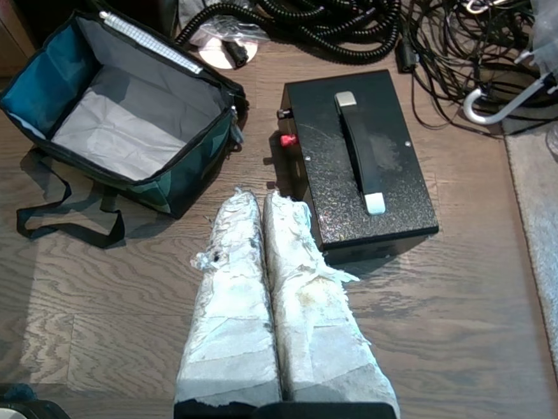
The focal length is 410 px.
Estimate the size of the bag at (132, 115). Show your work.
Actual span ≈ 32.0 cm
Opposite edges: (37, 52), (213, 168)
Apparent span = √((213 - 37)² + (168 - 52)²) = 211 px
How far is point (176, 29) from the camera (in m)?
0.808
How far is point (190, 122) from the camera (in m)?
0.721
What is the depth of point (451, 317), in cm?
64.1
